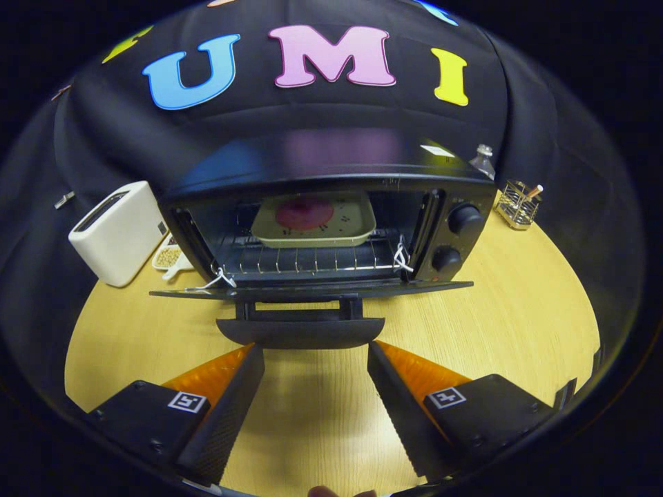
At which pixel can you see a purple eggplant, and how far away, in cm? I don't see a purple eggplant.
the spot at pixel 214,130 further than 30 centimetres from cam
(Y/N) Y
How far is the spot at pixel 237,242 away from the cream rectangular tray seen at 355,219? approximately 17.6 centimetres
